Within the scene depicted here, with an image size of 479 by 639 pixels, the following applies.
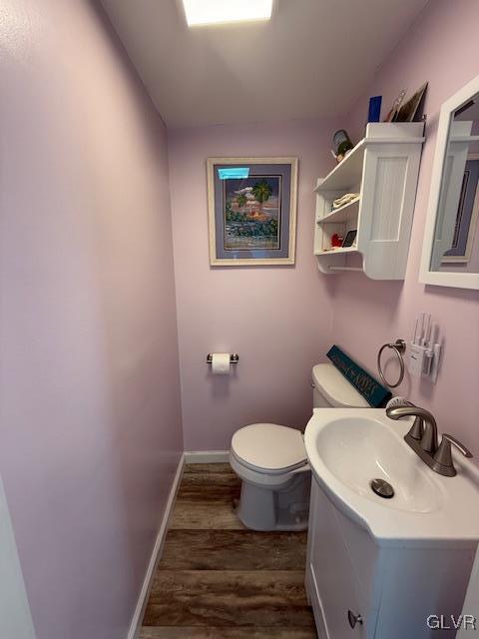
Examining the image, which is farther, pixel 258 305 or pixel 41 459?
pixel 258 305

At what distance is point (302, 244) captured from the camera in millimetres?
1625

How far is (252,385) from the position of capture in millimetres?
1831

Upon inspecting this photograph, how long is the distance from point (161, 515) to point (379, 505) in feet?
4.17

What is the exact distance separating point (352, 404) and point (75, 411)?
109cm

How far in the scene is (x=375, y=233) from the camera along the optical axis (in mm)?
984

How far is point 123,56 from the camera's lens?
0.98 metres

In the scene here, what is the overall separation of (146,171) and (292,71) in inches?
31.1

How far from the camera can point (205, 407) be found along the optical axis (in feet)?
6.13

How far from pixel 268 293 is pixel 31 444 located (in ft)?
4.57

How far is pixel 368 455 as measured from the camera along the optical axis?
0.92 metres

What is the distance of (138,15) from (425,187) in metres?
1.15

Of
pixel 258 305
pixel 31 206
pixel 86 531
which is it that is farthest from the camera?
pixel 258 305

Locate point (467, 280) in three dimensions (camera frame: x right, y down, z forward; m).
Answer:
(0.62, -0.11, 0.68)

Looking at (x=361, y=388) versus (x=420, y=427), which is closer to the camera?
(x=420, y=427)

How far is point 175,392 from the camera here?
1697mm

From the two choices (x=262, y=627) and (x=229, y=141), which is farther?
(x=229, y=141)

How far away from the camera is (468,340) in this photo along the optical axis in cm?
71

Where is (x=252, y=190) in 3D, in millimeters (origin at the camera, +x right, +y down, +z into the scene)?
(83, -799, 1563)

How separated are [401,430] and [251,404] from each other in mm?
1115

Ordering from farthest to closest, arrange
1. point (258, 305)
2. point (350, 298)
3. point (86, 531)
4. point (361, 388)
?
1. point (258, 305)
2. point (350, 298)
3. point (361, 388)
4. point (86, 531)

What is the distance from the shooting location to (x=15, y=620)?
0.47m

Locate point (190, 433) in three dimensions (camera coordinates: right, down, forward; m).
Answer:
(-0.37, 0.87, 1.92)
